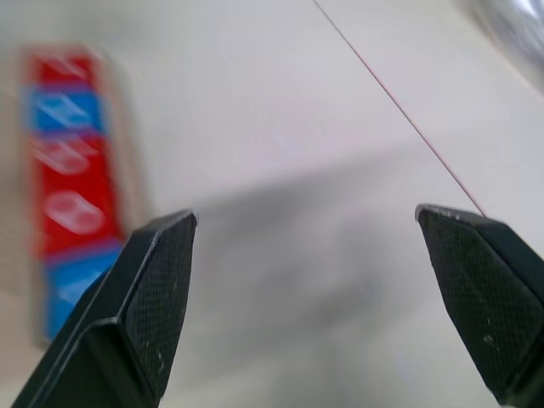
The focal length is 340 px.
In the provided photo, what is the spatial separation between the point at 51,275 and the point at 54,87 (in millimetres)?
101

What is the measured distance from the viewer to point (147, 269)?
0.066 m

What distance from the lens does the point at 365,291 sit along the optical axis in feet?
0.465

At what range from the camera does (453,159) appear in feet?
0.665

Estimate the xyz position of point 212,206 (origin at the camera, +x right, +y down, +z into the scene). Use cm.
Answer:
(-2.5, 0.1, 15.4)

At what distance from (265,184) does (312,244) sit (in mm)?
39

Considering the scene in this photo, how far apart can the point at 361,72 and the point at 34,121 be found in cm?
19.7

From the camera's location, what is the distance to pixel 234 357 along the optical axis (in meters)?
0.117

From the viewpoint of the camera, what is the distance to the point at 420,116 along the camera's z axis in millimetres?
219

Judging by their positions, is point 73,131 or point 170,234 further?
point 73,131

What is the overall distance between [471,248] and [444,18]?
293 mm

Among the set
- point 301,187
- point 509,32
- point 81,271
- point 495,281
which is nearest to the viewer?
point 495,281

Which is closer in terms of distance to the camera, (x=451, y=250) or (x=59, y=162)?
(x=451, y=250)

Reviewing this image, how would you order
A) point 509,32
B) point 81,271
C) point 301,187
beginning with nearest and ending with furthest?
point 81,271 < point 301,187 < point 509,32

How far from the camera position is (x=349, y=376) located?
124mm

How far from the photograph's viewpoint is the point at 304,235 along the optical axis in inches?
6.06

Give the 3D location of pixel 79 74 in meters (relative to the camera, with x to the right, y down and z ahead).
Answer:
(-0.101, -0.069, 0.178)

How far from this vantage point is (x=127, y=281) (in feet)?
0.206

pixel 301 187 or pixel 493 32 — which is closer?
pixel 301 187

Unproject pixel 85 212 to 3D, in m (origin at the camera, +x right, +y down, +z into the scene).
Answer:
(-0.073, 0.004, 0.133)

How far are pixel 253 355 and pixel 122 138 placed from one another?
11.9 centimetres

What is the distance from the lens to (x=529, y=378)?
0.062 m

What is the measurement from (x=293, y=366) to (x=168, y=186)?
0.094 m
